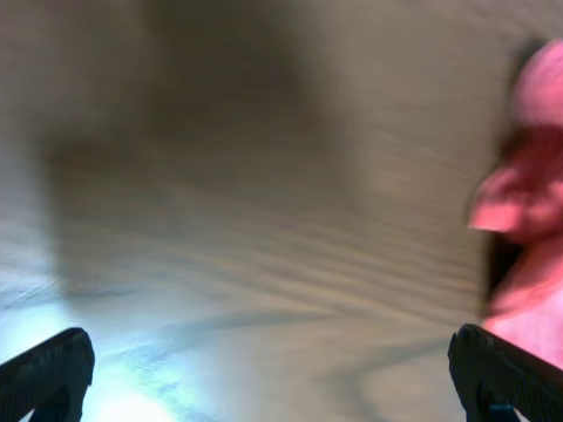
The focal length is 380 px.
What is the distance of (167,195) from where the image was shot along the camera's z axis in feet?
0.556

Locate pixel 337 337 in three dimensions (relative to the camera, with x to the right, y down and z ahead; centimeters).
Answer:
(3.0, 6.9, 20.9)

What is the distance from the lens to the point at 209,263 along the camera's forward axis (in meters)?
0.179

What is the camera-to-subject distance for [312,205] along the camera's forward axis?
0.650 ft

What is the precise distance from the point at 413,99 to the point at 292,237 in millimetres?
107

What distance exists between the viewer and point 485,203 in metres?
0.244

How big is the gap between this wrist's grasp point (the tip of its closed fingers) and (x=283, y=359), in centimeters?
11.1

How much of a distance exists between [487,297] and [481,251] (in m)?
0.032

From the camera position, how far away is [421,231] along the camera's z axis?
22.7 centimetres

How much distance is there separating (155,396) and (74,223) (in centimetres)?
8.7

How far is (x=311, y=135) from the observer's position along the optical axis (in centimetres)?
19.6

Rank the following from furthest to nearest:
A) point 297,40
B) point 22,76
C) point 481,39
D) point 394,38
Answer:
point 481,39, point 394,38, point 297,40, point 22,76

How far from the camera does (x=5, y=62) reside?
0.143 meters

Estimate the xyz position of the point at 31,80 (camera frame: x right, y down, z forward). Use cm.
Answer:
(-9.9, -5.2, 14.6)

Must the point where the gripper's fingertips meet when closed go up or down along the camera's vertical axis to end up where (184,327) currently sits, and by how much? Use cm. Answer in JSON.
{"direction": "down", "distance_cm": 2.1}

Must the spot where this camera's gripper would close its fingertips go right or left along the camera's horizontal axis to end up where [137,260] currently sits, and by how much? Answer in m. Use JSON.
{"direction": "left", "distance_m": 0.060}

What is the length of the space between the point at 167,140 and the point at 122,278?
0.064 m

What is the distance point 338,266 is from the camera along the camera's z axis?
0.207 meters

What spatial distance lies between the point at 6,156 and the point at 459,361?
0.170 meters

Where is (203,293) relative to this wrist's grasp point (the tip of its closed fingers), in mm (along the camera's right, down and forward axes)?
(-34, 5, 84)

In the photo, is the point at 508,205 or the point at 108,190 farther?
the point at 508,205

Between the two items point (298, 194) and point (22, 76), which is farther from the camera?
point (298, 194)

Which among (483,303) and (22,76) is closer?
(22,76)

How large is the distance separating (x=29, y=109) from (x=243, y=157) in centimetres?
9.0

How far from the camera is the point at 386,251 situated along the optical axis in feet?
0.716

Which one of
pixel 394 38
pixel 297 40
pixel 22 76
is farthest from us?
pixel 394 38

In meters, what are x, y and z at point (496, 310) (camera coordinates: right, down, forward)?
(0.139, 0.064, 0.247)
